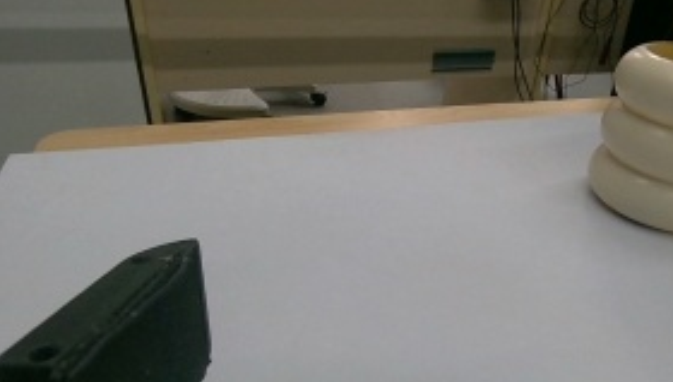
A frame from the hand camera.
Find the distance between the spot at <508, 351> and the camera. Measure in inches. 8.6 inches
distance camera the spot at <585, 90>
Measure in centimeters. 169.0 centimeters
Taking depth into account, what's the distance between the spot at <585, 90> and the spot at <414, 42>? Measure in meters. 0.632 meters
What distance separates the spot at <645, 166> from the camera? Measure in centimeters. 29.9 centimeters
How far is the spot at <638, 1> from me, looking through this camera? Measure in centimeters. 136.5 centimeters
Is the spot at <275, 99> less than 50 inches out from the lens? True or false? false
